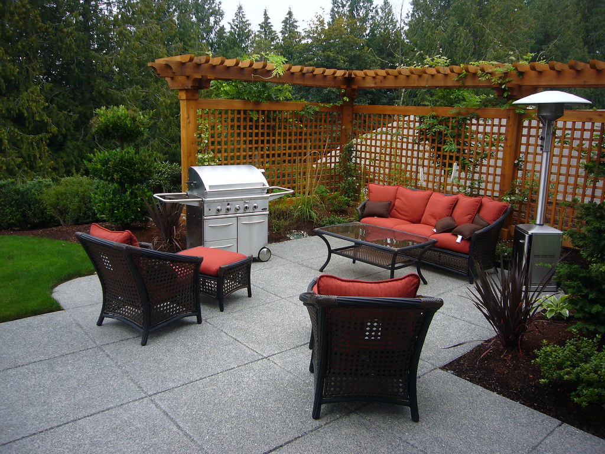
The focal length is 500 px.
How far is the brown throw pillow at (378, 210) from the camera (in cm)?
644.1
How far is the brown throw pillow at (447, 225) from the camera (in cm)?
567.6
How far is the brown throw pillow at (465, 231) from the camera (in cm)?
542.2
